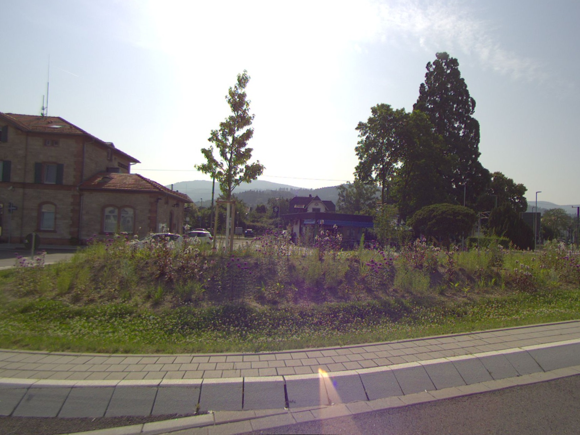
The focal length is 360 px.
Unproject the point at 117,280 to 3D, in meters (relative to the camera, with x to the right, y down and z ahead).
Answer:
(-3.39, 1.19, 7.15)

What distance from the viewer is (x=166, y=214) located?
110ft

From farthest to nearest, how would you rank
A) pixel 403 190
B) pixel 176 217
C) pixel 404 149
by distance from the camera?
pixel 403 190 → pixel 404 149 → pixel 176 217

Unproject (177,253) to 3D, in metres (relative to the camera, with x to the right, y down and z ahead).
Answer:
(-2.32, 0.72, 7.44)

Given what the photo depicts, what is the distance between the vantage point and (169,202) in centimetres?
3410

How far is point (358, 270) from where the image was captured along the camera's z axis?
24.6ft

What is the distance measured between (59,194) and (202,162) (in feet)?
72.9

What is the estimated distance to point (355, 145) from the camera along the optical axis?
44472 mm

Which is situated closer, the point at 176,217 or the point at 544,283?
the point at 544,283

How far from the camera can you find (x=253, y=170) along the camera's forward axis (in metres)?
13.6

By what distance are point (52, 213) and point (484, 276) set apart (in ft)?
104

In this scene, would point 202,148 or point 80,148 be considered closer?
point 202,148

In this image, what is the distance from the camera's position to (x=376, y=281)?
24.1 ft

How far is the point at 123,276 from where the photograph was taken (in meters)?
7.05

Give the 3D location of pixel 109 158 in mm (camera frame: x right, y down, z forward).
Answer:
(-17268, -5441, 34794)

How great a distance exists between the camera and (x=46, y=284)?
7020 millimetres

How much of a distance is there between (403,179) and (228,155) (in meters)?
35.3

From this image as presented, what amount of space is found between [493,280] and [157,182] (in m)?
29.7

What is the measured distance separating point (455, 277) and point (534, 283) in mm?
1964

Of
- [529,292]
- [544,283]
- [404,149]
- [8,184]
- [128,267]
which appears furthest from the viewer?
[404,149]

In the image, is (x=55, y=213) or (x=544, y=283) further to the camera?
(x=55, y=213)

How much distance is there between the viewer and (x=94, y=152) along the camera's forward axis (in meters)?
32.0

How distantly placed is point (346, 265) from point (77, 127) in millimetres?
29456
